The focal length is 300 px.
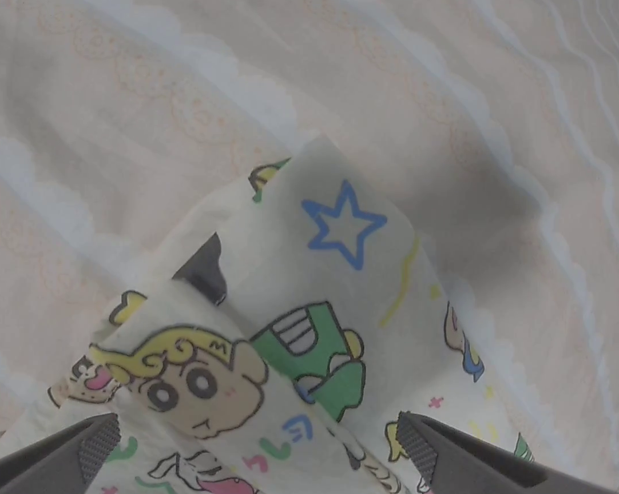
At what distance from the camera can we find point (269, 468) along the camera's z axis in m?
0.081

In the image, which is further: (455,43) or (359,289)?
(455,43)

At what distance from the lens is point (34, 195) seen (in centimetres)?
7.8

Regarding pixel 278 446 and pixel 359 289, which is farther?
pixel 359 289

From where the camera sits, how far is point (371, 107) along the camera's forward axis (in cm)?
11.6

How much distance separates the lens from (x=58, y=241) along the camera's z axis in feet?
0.269

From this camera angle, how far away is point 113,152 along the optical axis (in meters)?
0.088

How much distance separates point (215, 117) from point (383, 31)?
86 millimetres

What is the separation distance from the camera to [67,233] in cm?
8.3

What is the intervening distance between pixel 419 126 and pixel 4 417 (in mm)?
226

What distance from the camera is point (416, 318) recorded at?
0.114 meters

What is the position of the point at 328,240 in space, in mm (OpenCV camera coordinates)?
(6, -2, 94)

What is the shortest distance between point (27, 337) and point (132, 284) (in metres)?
0.054

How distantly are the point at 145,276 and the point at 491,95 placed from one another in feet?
0.588

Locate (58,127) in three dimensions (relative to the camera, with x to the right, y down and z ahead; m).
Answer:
(-0.089, -0.047, 0.081)

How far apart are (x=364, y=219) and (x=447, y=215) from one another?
51mm

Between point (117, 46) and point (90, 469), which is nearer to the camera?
point (90, 469)

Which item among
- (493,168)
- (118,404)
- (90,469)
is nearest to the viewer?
(90,469)

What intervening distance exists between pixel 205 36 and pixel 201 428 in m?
0.137

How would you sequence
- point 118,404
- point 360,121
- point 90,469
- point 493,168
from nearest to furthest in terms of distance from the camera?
point 90,469 < point 118,404 < point 360,121 < point 493,168

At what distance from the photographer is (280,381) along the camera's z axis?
8.3 cm

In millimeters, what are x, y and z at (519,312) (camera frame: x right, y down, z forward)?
(115, 33, 144)

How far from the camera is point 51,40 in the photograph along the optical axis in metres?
0.078
